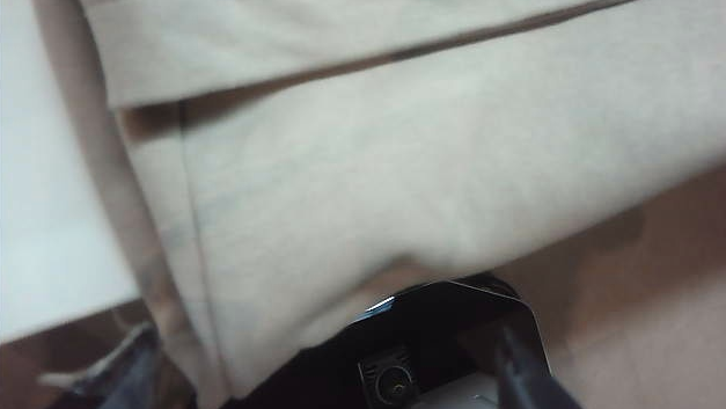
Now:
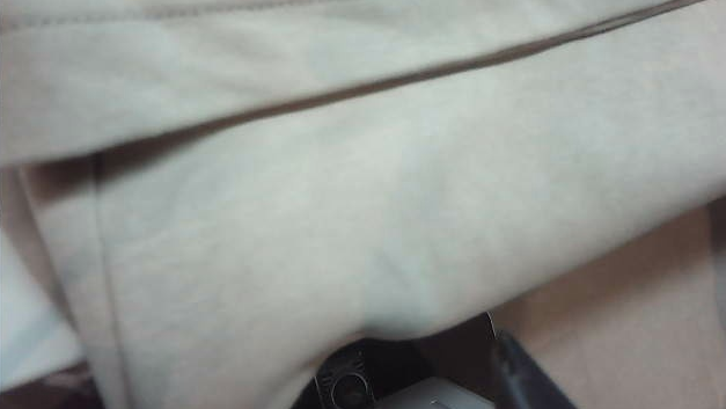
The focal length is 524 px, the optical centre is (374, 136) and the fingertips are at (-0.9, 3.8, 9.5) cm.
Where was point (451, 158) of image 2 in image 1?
[484, 115]
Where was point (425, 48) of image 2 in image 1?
[458, 16]
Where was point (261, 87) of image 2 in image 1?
[314, 51]
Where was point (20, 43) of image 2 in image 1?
[128, 9]
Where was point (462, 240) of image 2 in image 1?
[496, 188]
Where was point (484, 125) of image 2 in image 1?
[515, 87]
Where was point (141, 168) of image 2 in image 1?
[217, 118]
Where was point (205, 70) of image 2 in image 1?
[269, 35]
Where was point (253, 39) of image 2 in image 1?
[307, 10]
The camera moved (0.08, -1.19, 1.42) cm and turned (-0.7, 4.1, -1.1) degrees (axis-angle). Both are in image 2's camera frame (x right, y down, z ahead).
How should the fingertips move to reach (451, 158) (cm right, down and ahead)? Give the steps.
Match in image 1: (484, 115)
Lens distortion: small
Corrected for the turn = (484, 115) rotated by (0.7, -4.1, 1.1) degrees = (446, 111)
Disparity in y = 111 - 158 = -47 px
Pixels from centre = 111 - 136 = -25 px
Depth = (focal length * move down - pixels from centre * move ahead) / disparity = (524 * (-1.19) - (-25) * 1.42) / (-47) = (-623.56 - (-35.5)) / (-47) = -588.06 / (-47) = 12.5 cm
Right of the camera = (x - centre x) * depth / focal length = (451 - 374) * 12.5 / 524 = 1.8 cm
Down from the camera = (y - centre y) * depth / focal length = (158 - 136) * 12.5 / 524 = 0.5 cm
From the fingertips = (right, down, depth) - fingertips = (1.8, 0.5, 12.5) - (-0.9, 3.8, 9.5) = (2.7, -3.3, 3.0) cm
Is that point where the fingertips would close? no
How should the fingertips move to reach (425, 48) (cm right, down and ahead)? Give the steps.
Match in image 1: (458, 16)
Lens distortion: small
Corrected for the turn = (458, 16) rotated by (0.7, -4.1, 1.1) degrees = (422, 12)
Disparity in y = 12 - 48 = -36 px
Pixels from centre = 12 - 136 = -124 px
Depth = (focal length * move down - pixels from centre * move ahead) / disparity = (524 * (-1.19) - (-124) * 1.42) / (-36) = (-623.56 - (-176.08)) / (-36) = -447.48 / (-36) = 12.4 cm
Right of the camera = (x - centre x) * depth / focal length = (425 - 374) * 12.4 / 524 = 1.2 cm
Down from the camera = (y - centre y) * depth / focal length = (48 - 136) * 12.4 / 524 = -2.1 cm
From the fingertips = (right, down, depth) - fingertips = (1.2, -2.1, 12.4) - (-0.9, 3.8, 9.5) = (2.1, -5.9, 2.9) cm
Is that point where the fingertips would close? no
